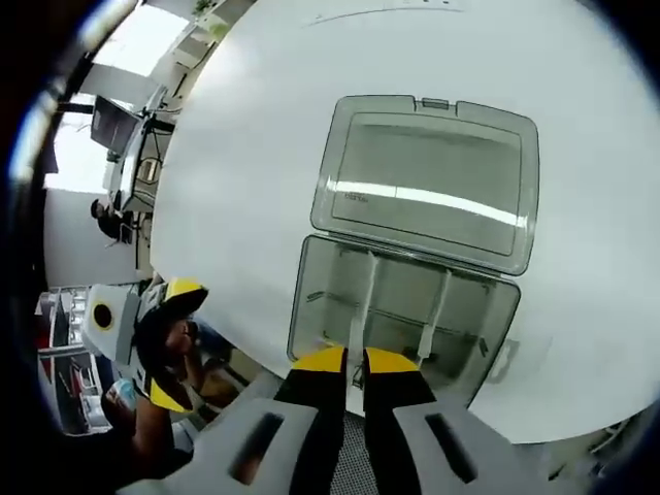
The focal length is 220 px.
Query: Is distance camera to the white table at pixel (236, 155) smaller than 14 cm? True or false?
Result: false
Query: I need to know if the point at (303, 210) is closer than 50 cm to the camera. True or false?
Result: true
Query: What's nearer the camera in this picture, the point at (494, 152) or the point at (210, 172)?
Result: the point at (494, 152)
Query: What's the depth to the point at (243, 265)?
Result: 26.2 cm
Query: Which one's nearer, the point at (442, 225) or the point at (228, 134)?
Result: the point at (442, 225)
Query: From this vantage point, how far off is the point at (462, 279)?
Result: 16.3 cm
